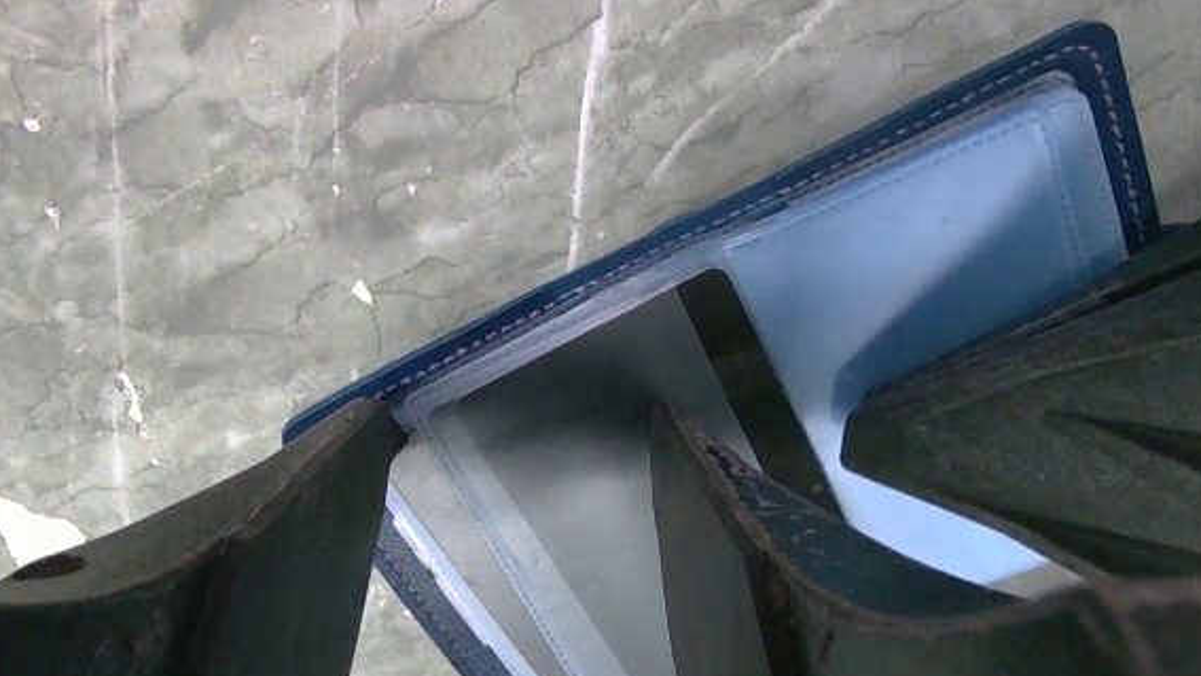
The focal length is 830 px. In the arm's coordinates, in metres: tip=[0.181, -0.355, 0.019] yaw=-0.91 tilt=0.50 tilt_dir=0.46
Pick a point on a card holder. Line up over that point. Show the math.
Card holder: pixel (992, 196)
Spot straight below the gripper: (555, 417)
Offset right in the picture ~ 0.074 m
Offset up in the picture ~ 0.041 m
Picture right, in the arm's axes = (cos(yaw), sin(yaw)) = (cos(-0.91), sin(-0.91)) = (0.614, -0.790)
Picture up, in the arm's axes = (-sin(yaw), cos(yaw)) = (0.790, 0.614)
Move = offset right * picture right + offset up * picture up = 0.074 * (0.614, -0.790) + 0.041 * (0.790, 0.614) = (0.078, -0.033) m
Goal = tip + move = (0.181, -0.355) + (0.078, -0.033) = (0.259, -0.388) m
Length of the move = sqrt(0.078**2 + (-0.033)**2) = 0.085 m
Lined up already (within 0.02 m)? 0.085 >= 0.02, so no
